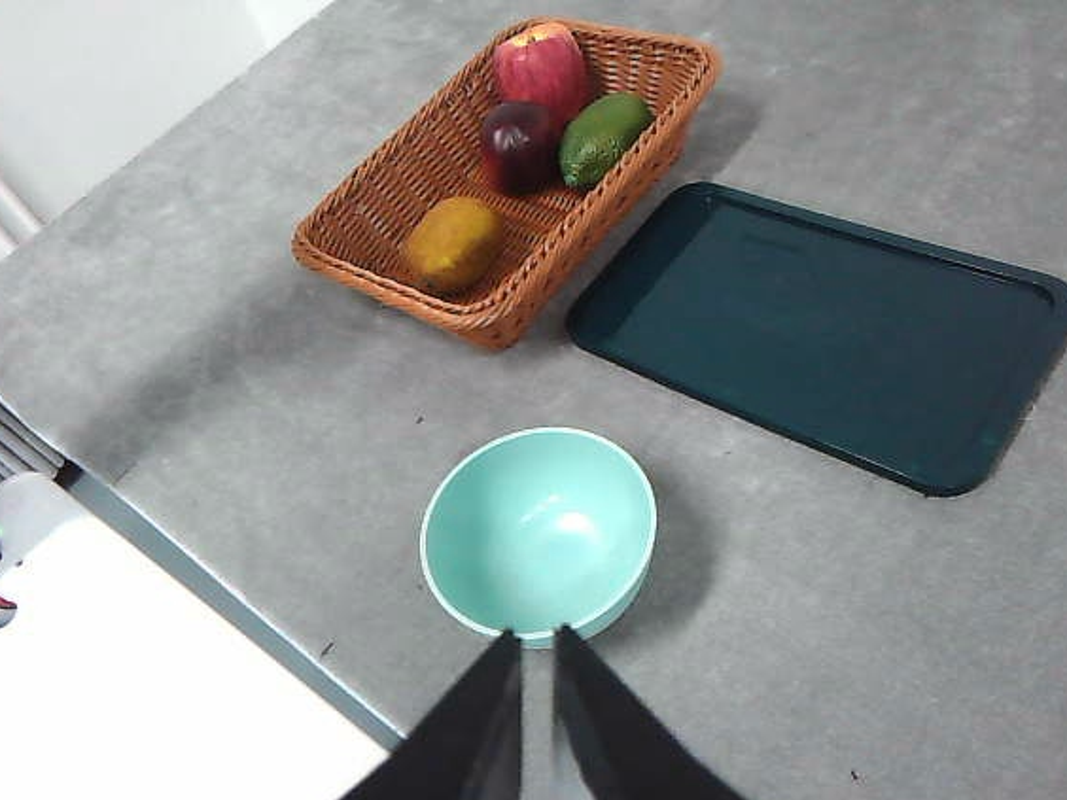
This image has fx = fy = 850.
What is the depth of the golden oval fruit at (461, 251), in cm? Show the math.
Physical size ~ 5.4 cm
Opposite edges: (422, 220), (486, 271)
Size in pixels = sqrt((486 - 422)**2 + (271 - 220)**2) = 82 px
Distance from the camera = focal length * physical size / size in pixels = 850 * 5.4 / 82 = 56.0 cm
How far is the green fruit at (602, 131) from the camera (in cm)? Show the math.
Physical size ~ 7.7 cm
Opposite edges: (562, 178), (636, 94)
Size in pixels = sqrt((636 - 562)**2 + (178 - 94)**2) = 112 px
Distance from the camera = focal length * physical size / size in pixels = 850 * 7.7 / 112 = 58.4 cm
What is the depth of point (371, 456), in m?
0.540
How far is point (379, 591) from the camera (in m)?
0.482
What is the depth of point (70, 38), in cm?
127.7
